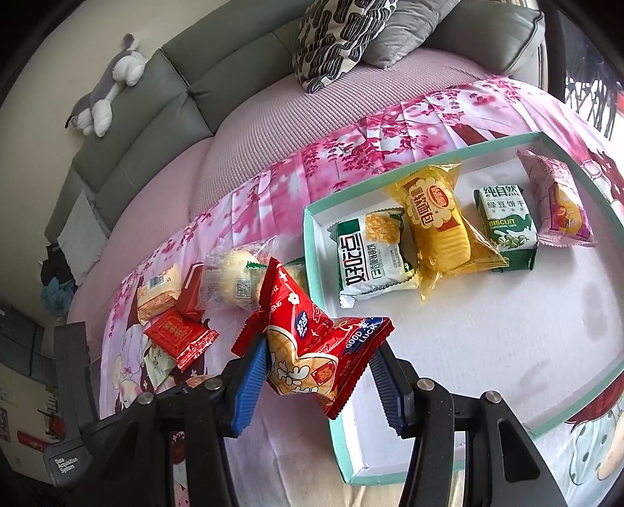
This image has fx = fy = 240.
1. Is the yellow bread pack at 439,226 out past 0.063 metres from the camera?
yes
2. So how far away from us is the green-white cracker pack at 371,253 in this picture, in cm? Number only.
17.5
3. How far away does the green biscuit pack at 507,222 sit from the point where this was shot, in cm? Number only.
13.2
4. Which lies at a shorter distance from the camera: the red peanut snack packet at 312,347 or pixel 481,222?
red peanut snack packet at 312,347
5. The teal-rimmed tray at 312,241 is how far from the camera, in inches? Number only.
8.6
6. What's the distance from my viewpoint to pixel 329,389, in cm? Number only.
10.4
